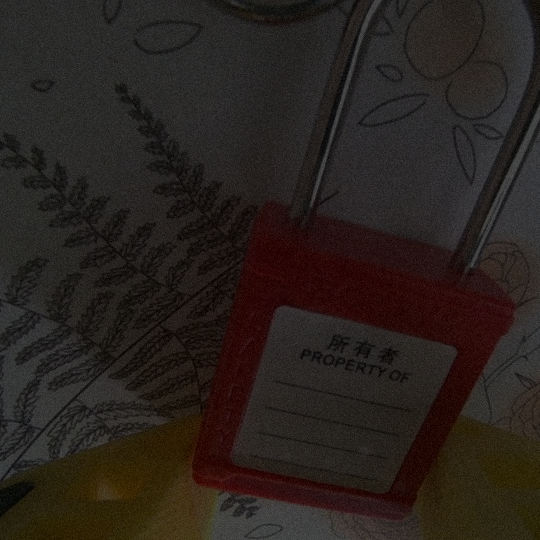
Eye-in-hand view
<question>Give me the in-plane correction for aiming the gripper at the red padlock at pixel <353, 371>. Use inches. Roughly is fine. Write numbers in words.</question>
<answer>right zero inches, then up one inch</answer>
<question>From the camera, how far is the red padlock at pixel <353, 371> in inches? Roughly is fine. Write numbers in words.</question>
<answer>three inches</answer>
